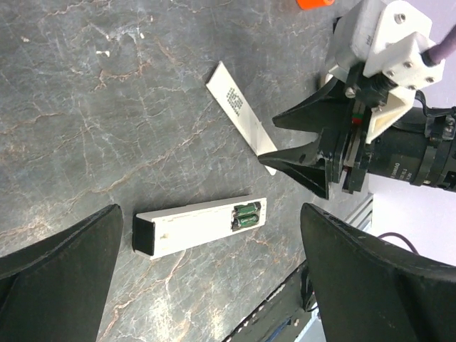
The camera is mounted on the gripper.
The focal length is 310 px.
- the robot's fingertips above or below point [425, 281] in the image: above
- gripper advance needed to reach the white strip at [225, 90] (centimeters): 15
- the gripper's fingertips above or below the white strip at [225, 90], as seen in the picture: below
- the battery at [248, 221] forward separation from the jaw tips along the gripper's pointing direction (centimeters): 7
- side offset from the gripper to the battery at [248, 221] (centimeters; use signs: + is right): 4
